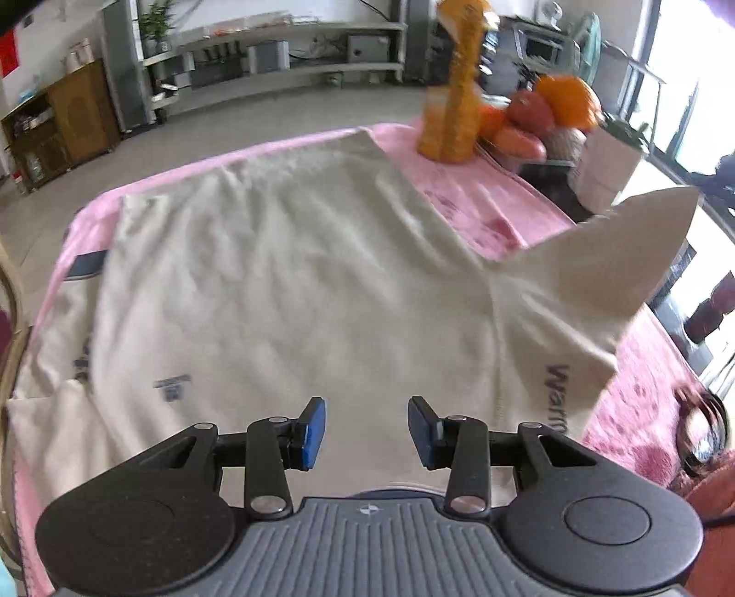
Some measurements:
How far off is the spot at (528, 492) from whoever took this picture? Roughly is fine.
Roughly 6 centimeters from the viewpoint.

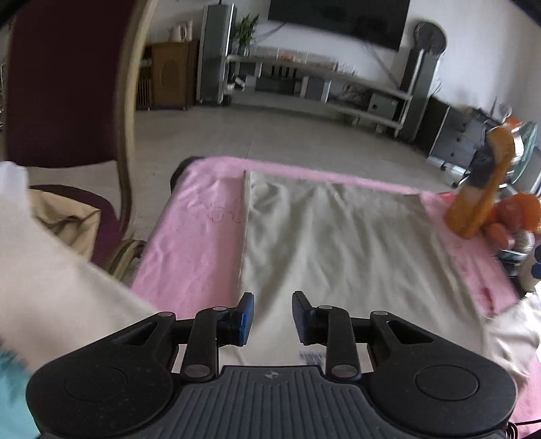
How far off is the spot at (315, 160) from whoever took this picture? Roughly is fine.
Roughly 148 centimeters from the viewpoint.

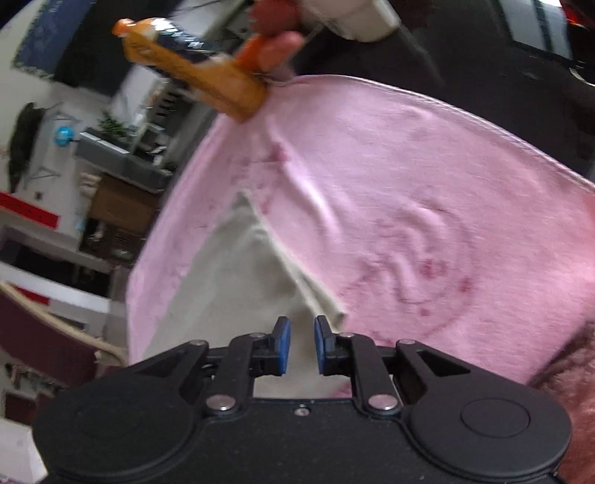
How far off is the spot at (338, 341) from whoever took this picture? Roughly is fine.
Roughly 10 centimeters from the viewpoint.

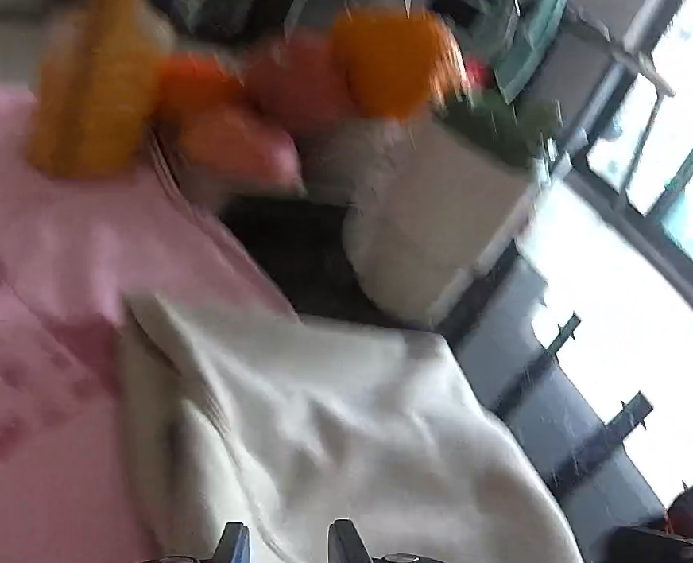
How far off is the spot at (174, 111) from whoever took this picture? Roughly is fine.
Roughly 41 centimeters from the viewpoint.

